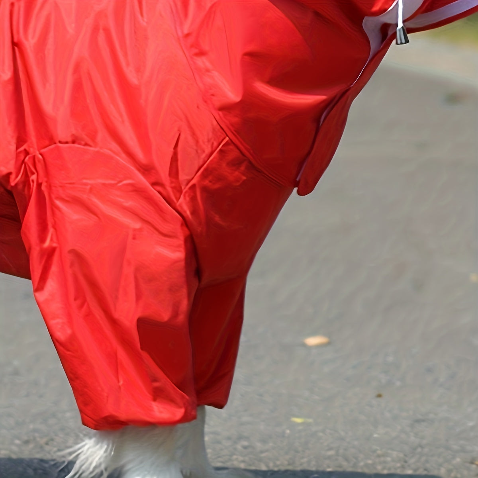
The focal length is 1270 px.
> What distance separates the raincoat leg sleeve at [110, 284] from the camera in centimetres? Tell me briefly.
The camera is separated from the raincoat leg sleeve at [110, 284] by 103.6 centimeters.
> What distance is the spot at pixel [105, 121] from the camera at in centimetres? Tell me briefly.
The spot at pixel [105, 121] sits 102.9 centimeters from the camera.
> does the camera sit more than 73 centimeters from the spot at pixel [24, 40]
yes
